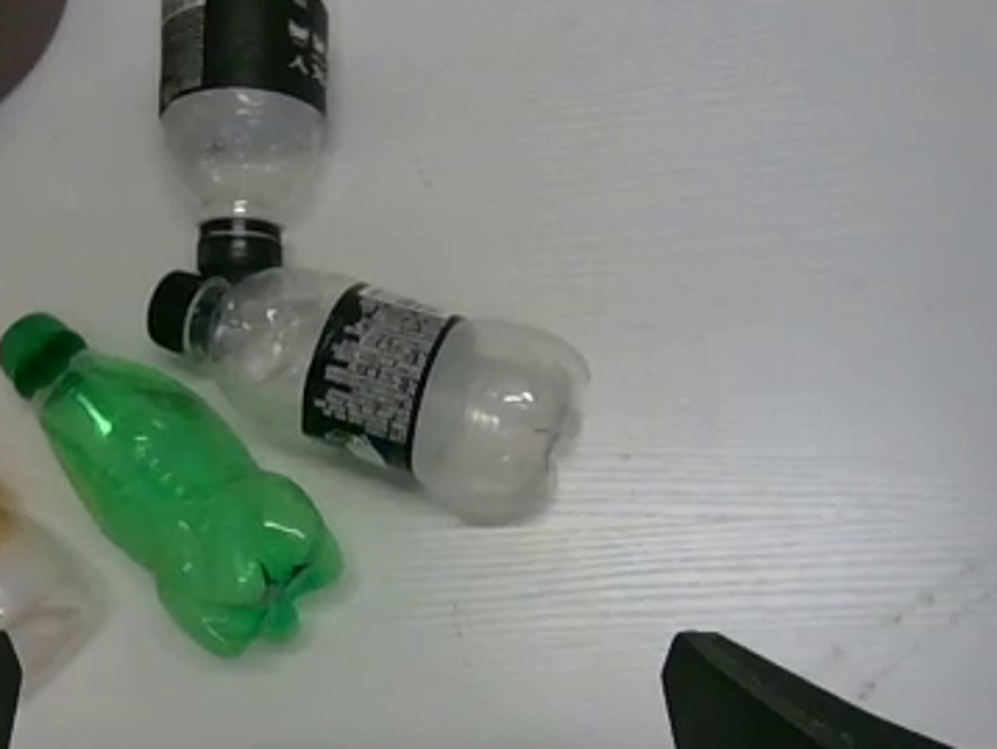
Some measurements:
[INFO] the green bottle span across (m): 0.056
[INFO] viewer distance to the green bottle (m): 0.357
